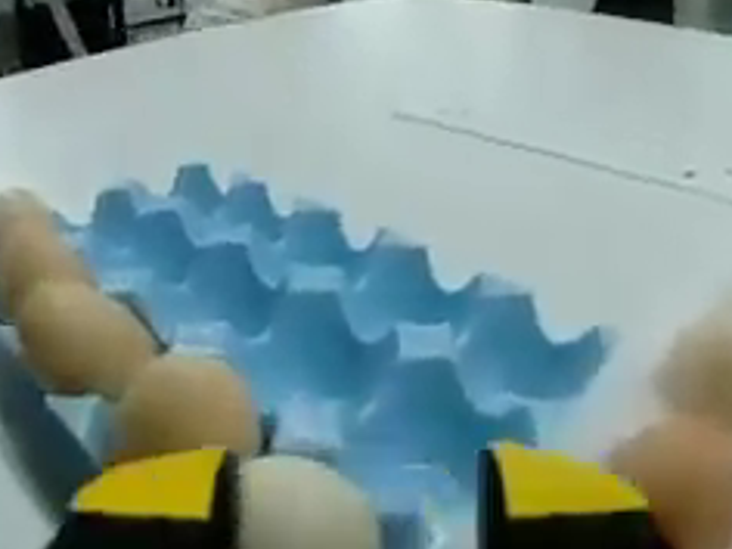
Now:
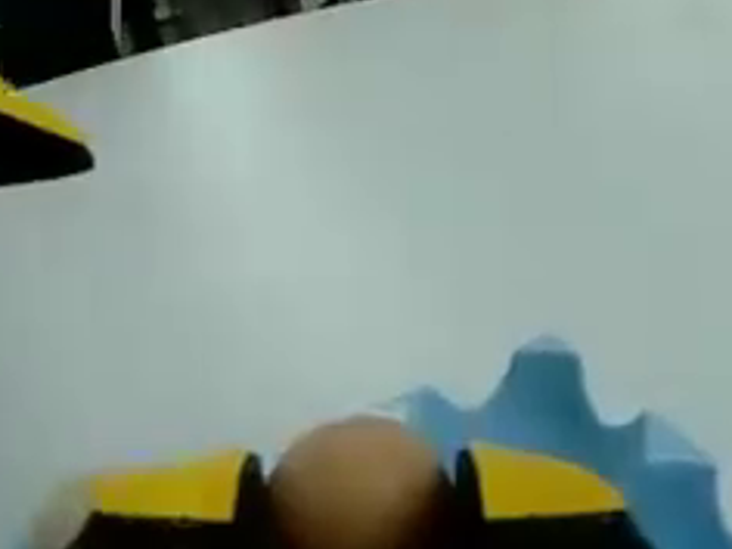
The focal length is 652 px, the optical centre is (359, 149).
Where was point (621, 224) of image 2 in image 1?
[260, 149]
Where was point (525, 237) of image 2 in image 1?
[202, 158]
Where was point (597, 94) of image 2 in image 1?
[261, 93]
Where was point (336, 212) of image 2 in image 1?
[91, 159]
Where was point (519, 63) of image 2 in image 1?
[212, 82]
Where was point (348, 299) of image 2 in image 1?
[101, 190]
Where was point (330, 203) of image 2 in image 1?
[87, 155]
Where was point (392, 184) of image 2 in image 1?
[124, 144]
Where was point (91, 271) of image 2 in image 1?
out of view
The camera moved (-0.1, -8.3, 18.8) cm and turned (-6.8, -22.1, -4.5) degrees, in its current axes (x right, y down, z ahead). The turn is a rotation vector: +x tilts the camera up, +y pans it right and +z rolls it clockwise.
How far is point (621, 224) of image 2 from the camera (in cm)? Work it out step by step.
Match in image 1: (260, 149)
Lens distortion: too large to triangulate
Depth by eye ≈ 25.3 cm
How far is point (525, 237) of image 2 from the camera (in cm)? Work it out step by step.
Match in image 1: (202, 158)
Lens distortion: small
Corrected for the turn = (202, 158) rotated by (6.8, 22.1, 4.5) degrees = (460, 78)
Parallax in y = 78 − 237 = -159 px
Pixels from centre = 78 − 149 = -71 px
Depth = (focal length × move down − pixels from centre × move ahead) / parallax = (652 × (-8.3) − (-71) × 18.8) / (-159) = (-5411.6 − (-1334.8)) / (-159) = -4076.8 / (-159) = 25.6 cm
